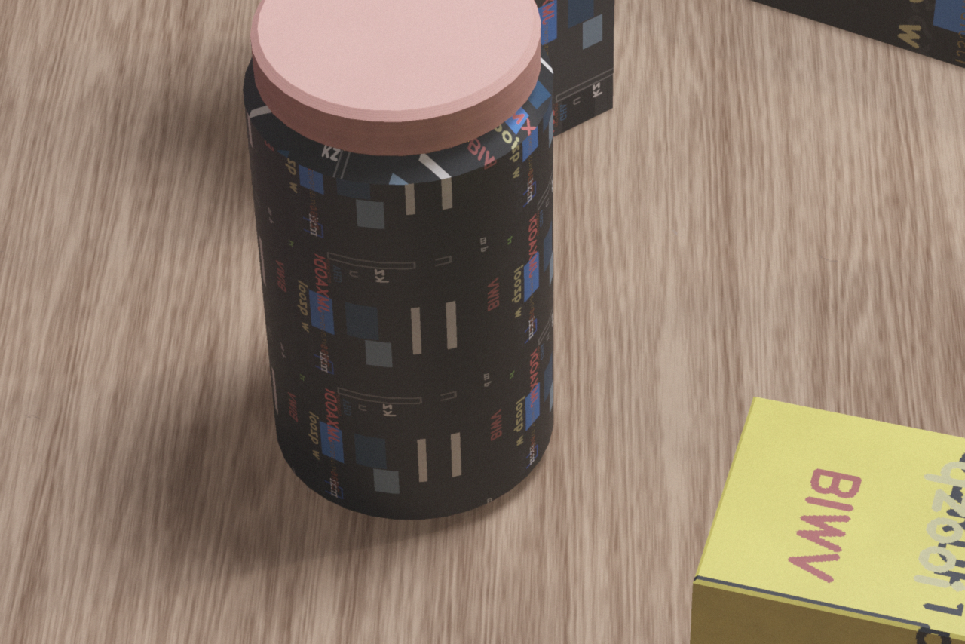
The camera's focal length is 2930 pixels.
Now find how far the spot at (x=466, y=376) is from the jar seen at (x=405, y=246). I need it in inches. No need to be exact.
The actual distance between the jar seen at (x=405, y=246) and the spot at (x=466, y=376) is close to 2 inches.
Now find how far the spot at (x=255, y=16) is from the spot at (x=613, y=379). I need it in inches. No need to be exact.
The actual distance between the spot at (x=613, y=379) and the spot at (x=255, y=16) is close to 7 inches.
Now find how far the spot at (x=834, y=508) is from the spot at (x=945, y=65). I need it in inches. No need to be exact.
The actual distance between the spot at (x=945, y=65) and the spot at (x=834, y=508) is close to 12 inches.
